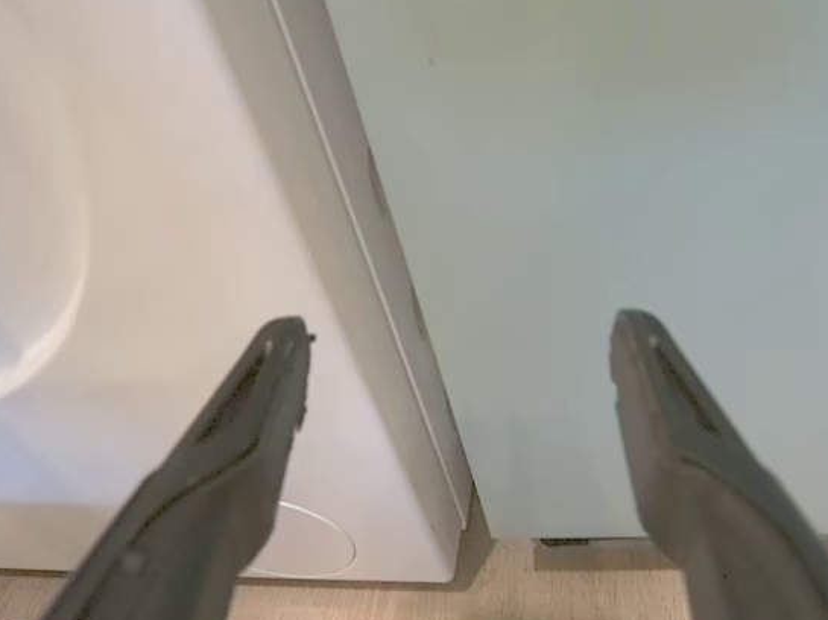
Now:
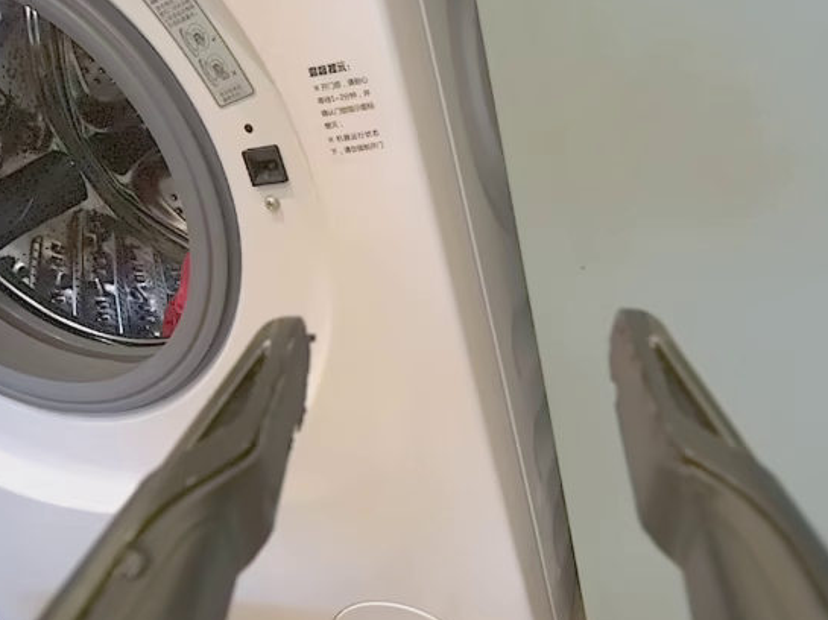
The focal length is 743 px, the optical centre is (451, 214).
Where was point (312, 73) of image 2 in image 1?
out of view
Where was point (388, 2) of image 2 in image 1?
out of view
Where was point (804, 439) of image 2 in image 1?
[746, 289]
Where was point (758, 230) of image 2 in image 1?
out of view
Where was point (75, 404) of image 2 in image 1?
out of view
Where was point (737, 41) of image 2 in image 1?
out of view
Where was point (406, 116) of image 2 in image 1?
out of view
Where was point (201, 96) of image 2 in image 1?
out of view
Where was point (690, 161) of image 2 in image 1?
out of view
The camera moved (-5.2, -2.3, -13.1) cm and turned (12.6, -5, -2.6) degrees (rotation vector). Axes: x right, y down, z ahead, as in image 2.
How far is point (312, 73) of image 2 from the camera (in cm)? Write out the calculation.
Match in image 1: out of view, so can't triangulate
Depth by eye: about 37.1 cm
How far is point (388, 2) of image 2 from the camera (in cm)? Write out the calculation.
Match in image 1: out of view, so can't triangulate
Depth by eye: about 34.9 cm
